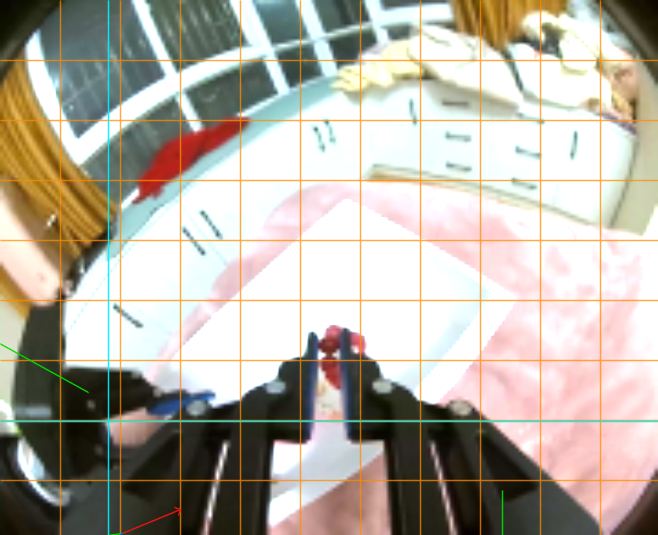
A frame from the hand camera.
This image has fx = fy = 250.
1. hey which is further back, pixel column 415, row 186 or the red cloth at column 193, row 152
The red cloth at column 193, row 152
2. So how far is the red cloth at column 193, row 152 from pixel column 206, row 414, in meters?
Approximately 1.052 meters
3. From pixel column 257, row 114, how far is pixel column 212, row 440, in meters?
Approximately 1.474 meters
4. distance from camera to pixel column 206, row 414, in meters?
Approximately 0.064 meters
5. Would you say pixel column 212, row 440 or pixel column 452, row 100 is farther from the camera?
Pixel column 452, row 100
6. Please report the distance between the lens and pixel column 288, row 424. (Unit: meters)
Approximately 0.068 meters
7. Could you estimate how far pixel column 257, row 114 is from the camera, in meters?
Approximately 1.149 meters
